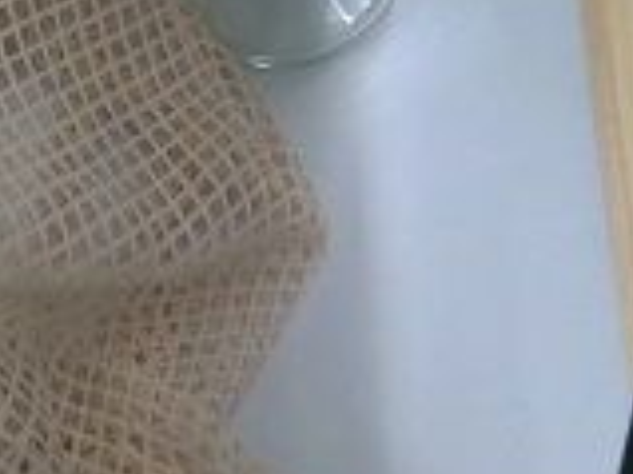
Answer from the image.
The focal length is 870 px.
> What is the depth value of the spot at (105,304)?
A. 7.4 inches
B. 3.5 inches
A
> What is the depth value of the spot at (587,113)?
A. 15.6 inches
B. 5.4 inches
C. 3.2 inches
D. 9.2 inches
D
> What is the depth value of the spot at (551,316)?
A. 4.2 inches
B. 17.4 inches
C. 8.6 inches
C
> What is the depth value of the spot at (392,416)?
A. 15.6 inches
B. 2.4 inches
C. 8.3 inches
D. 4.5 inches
C
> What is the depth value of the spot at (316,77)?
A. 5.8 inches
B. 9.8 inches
B
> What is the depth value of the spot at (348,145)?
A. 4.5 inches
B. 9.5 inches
B
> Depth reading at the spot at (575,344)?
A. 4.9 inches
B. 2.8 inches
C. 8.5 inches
C
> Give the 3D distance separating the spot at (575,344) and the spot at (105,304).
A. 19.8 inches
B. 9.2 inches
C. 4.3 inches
C
